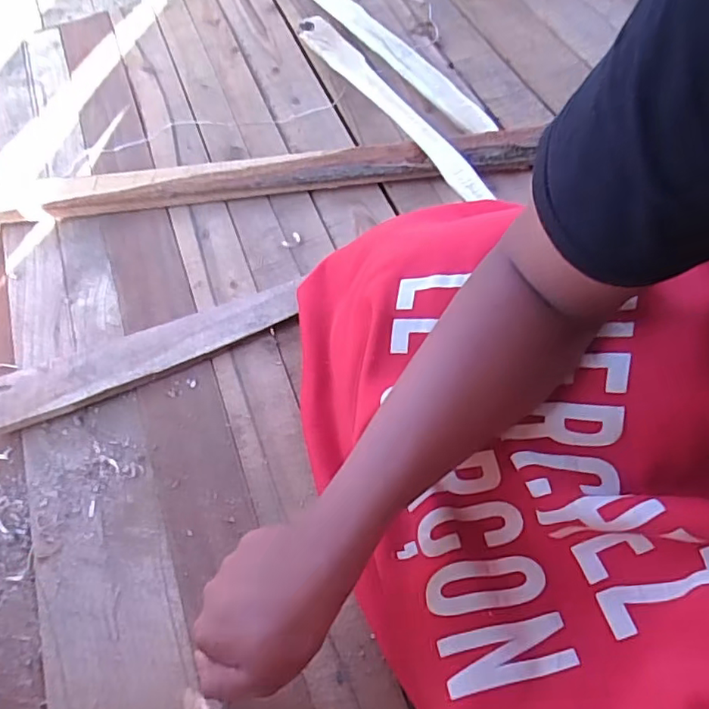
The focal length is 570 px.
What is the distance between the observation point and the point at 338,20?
2.863 ft

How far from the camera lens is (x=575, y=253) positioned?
0.304m

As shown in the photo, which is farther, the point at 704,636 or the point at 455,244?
the point at 455,244

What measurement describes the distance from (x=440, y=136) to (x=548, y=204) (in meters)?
0.425

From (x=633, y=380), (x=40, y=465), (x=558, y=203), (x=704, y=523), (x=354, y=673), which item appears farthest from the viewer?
(x=40, y=465)

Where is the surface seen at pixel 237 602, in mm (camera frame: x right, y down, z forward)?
(-74, 157, 371)

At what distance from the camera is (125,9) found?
3.059 feet

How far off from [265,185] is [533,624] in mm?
559

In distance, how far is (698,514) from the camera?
0.339 meters

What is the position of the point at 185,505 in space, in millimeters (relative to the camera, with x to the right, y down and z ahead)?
(-157, 140, 545)

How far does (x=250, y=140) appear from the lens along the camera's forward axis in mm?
783

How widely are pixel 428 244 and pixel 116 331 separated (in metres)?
0.381

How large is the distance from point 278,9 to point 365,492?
2.846 ft

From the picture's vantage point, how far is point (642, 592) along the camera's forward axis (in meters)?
0.370

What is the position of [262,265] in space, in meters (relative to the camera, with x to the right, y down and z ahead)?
(-0.107, -0.105, 0.671)

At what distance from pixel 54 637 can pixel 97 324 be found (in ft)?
1.035

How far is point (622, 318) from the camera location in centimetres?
38.9

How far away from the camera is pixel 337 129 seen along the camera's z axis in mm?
787

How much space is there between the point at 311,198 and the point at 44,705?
0.568 m

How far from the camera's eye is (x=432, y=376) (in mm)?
379

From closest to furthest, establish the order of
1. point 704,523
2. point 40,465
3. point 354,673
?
point 704,523 < point 354,673 < point 40,465

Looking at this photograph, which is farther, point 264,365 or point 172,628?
point 264,365
